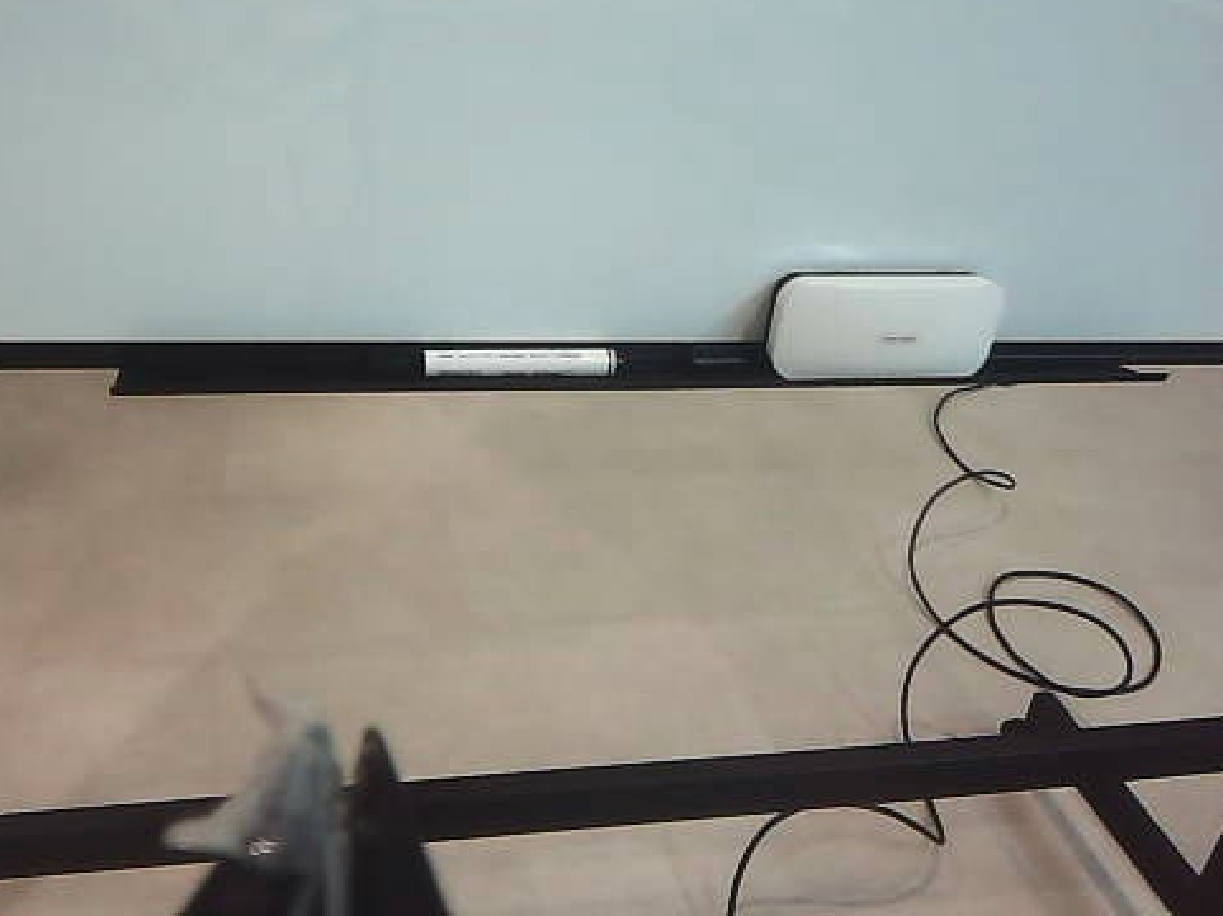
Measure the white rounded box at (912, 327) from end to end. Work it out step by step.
Physical span ≈ 13.2 cm
Opposite edges: (767, 327), (995, 327)
Apparent span = 995 - 767 = 228 px
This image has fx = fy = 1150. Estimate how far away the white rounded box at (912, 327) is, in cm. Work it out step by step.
Depth = focal length · physical span / apparent span = 1150 · 13.2 / 228 = 66.6 cm
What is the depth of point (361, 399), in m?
1.903
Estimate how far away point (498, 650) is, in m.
1.401
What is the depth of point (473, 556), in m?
1.560
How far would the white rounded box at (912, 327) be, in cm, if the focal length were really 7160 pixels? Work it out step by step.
Depth = focal length · physical span / apparent span = 7160 · 13.2 / 228 = 414.5 cm
